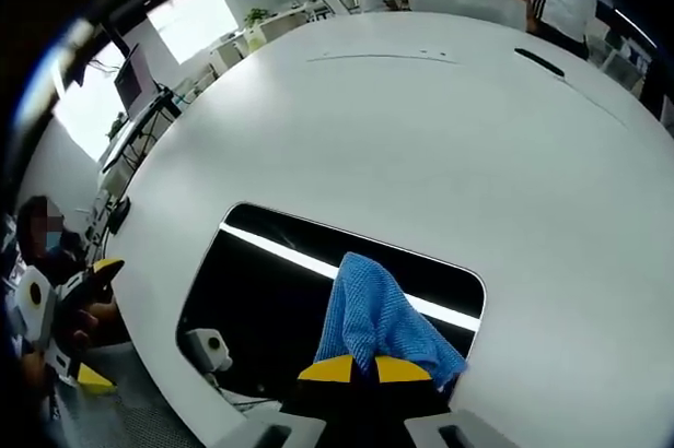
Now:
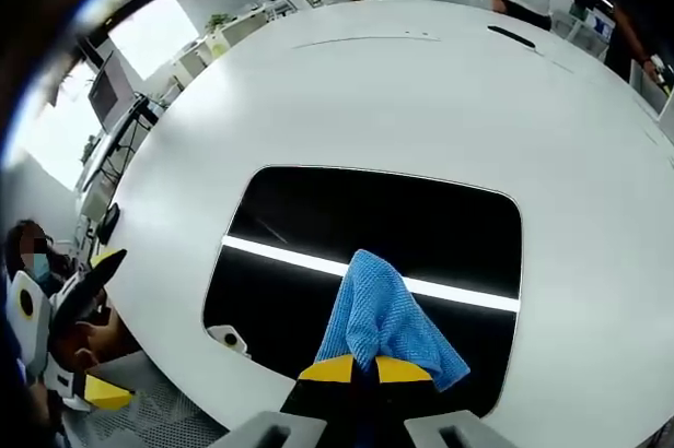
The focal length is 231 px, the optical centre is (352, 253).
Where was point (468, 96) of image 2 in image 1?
[468, 135]
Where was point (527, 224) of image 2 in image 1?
[492, 309]
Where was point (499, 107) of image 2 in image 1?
[502, 151]
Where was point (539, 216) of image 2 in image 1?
[512, 300]
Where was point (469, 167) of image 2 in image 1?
[440, 231]
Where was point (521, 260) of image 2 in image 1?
[467, 352]
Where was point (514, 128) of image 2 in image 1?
[514, 180]
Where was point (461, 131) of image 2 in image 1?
[444, 182]
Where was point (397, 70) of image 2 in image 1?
[397, 98]
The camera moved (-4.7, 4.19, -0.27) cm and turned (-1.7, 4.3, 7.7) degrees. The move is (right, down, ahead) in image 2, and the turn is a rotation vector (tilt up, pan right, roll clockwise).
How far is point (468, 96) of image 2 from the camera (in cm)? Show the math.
In image 1: (468, 135)
Lens distortion: too large to triangulate
Depth ≈ 18.7 cm
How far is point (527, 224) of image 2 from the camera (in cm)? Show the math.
In image 1: (492, 309)
Lens distortion: too large to triangulate
Depth ≈ 13.5 cm
